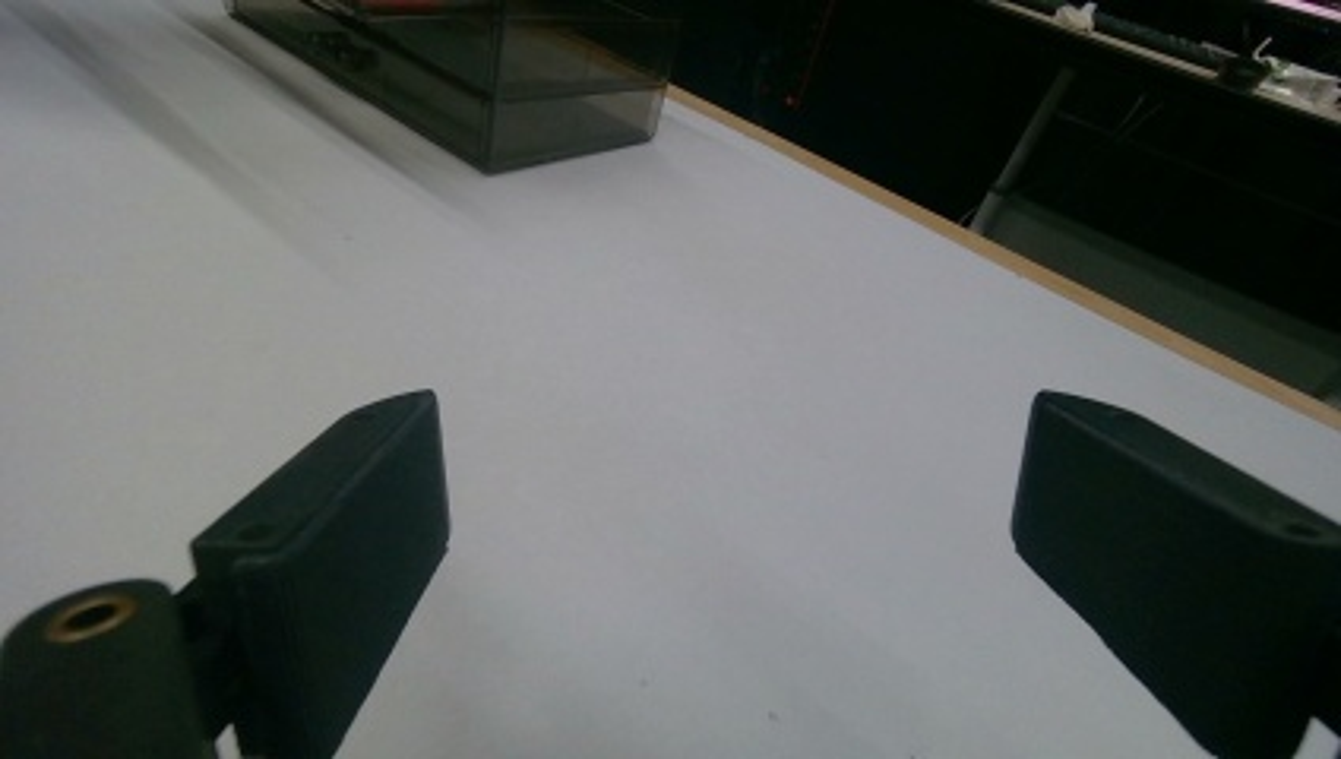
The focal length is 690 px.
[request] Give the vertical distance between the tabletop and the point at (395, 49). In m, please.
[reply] It's 0.035m up.
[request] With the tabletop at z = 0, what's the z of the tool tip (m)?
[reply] The tips are 0.072m up.
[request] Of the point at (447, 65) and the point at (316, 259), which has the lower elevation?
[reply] It's the point at (316, 259).
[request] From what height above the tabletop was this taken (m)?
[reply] It's 0.141m up.
